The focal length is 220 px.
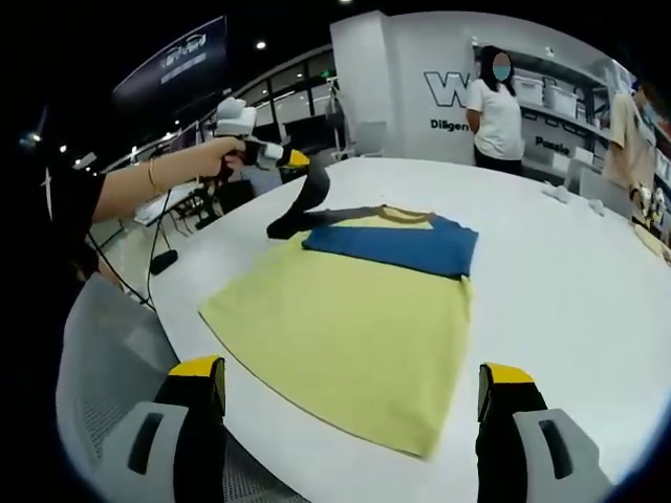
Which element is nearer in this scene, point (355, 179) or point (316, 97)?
point (355, 179)

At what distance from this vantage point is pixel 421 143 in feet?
7.559

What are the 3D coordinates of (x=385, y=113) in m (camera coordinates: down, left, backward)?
(-1.655, -0.415, -2.033)

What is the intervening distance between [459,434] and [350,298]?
0.212 m

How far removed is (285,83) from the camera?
3.019 meters

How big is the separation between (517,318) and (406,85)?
9.228 feet

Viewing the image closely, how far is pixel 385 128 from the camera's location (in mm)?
2017

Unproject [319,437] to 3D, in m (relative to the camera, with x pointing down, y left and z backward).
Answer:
(0.155, 0.025, -0.150)

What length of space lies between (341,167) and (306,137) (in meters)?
2.709

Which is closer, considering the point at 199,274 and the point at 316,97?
the point at 199,274

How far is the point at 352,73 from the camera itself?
6.167 feet

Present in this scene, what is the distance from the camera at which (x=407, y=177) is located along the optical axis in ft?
2.426

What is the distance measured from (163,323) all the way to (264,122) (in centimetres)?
479.0

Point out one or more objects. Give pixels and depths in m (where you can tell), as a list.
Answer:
- table (566, 283)
- shirt (346, 314): 0.268 m

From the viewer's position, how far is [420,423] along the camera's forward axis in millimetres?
148

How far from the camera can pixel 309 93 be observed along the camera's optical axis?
2979 millimetres

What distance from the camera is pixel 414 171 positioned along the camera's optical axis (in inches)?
32.00

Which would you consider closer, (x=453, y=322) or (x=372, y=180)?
(x=453, y=322)
